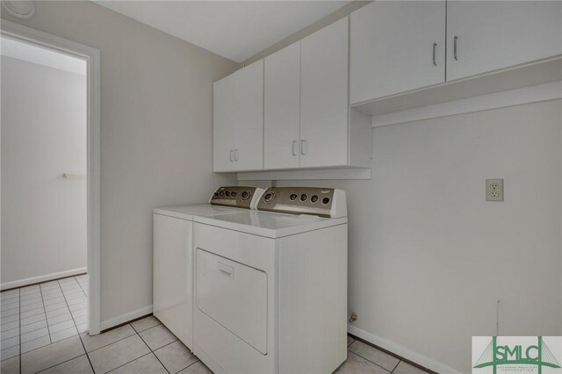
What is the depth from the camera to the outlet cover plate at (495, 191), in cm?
139.4
